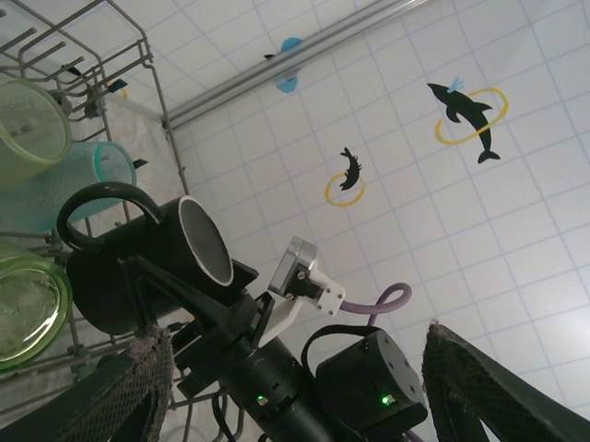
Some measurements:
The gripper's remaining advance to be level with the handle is 14.4 centimeters.
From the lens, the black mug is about 24.9 centimeters away.
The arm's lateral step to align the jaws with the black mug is 8.4 centimeters to the left.
